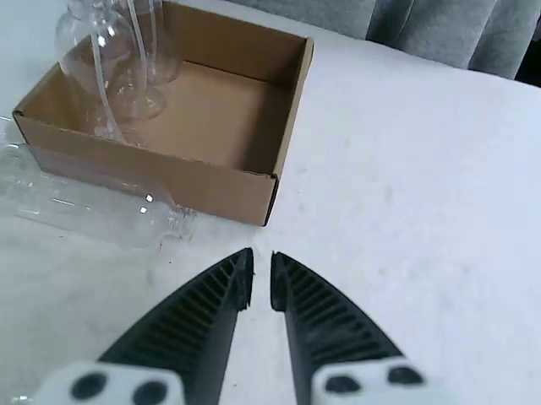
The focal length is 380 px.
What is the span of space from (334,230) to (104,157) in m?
0.149

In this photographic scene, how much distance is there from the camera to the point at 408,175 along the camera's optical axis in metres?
0.294

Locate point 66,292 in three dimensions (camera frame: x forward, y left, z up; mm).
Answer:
(208, 115, -49)

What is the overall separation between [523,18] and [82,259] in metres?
0.431

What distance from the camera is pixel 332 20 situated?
0.392 m

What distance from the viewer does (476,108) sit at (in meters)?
0.356

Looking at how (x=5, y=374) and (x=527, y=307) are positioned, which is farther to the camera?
(x=527, y=307)

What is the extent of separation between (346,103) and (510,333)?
0.210 meters

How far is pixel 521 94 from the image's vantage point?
1.263 ft

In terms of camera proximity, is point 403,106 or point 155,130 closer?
point 155,130

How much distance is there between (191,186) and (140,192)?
1.54 inches

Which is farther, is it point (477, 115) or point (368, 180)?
point (477, 115)

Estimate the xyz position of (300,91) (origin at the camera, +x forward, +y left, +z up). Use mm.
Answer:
(248, -14, 73)

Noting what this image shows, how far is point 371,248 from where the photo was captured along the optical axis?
253 millimetres

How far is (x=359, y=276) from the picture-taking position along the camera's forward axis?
24.0 cm

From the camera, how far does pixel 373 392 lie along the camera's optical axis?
0.228 feet

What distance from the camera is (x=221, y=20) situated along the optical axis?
0.962 ft

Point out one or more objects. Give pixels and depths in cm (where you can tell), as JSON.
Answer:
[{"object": "cardboard box", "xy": [202, 181], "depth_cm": 22.2}, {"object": "topless clear bottle", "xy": [84, 200]}]
